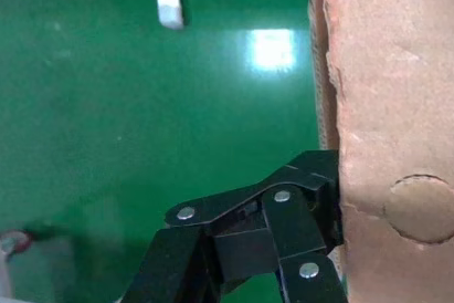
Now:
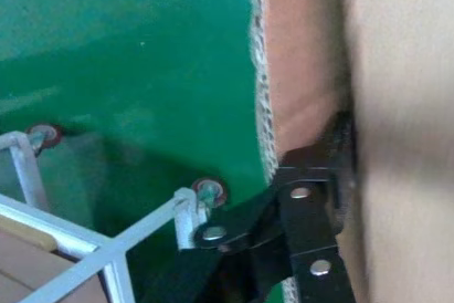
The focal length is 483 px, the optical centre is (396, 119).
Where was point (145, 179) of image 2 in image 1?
[117, 275]
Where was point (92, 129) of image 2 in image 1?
[62, 232]
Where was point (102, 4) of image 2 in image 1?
[80, 108]
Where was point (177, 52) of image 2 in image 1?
[152, 144]
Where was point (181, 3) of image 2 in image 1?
[157, 99]
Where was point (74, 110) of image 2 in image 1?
[46, 213]
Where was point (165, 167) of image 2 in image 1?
[139, 259]
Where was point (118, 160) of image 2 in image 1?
[90, 260]
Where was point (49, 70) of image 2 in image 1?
[22, 176]
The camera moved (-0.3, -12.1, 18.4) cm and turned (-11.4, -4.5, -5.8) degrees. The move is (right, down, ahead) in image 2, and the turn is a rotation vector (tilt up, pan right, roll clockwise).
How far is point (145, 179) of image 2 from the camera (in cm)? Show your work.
Same point in image 1: (117, 275)
Lens distortion: small
Without the rotation = (117, 275) rotated by (11.4, 4.5, 5.8) degrees = (166, 146)
Disparity in y = 146 - 179 = -33 px
Pixels from centre = 146 - 119 = 27 px
Depth = (focal length * move down - pixels from centre * move ahead) / disparity = (483 * (-12.1) - 27 * 18.4) / (-33) = (-5844.3 - 496.8) / (-33) = -6341.1 / (-33) = 192.2 cm
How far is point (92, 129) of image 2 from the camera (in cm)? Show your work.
Same point in image 1: (62, 232)
Lens distortion: small
Without the rotation = (62, 232) rotated by (11.4, 4.5, 5.8) degrees = (117, 101)
Disparity in y = 101 - 129 = -28 px
Pixels from centre = 101 - 119 = -18 px
Depth = (focal length * move down - pixels from centre * move ahead) / disparity = (483 * (-12.1) - (-18) * 18.4) / (-28) = (-5844.3 - (-331.2)) / (-28) = -5513.1 / (-28) = 196.9 cm
